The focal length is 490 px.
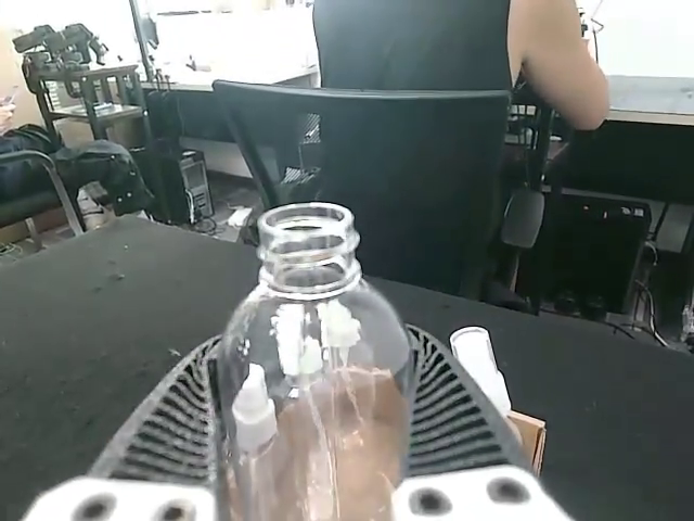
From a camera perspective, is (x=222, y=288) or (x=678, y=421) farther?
(x=222, y=288)

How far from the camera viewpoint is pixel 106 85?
7.234 feet

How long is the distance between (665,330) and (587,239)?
36.8 cm

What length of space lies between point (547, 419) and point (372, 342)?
301mm

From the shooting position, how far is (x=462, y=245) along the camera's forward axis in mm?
740

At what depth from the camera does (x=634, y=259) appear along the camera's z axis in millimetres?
1611

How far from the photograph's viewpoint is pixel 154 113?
2.293 m

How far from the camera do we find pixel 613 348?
1.375 feet

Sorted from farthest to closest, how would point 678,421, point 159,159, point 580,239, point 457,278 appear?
point 159,159
point 580,239
point 457,278
point 678,421

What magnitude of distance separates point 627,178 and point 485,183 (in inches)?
46.72

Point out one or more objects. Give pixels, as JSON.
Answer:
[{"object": "clear bottle", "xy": [312, 294]}]

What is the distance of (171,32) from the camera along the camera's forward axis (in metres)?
2.502

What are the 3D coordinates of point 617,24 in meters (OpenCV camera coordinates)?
(0.973, -0.807, 1.731)

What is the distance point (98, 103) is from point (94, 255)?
1.843 metres

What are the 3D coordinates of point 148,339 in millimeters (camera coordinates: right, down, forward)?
(-179, 79, 462)

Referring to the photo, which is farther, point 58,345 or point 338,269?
point 58,345

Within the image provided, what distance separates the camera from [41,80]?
1.990 m

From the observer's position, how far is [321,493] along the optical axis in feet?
0.368
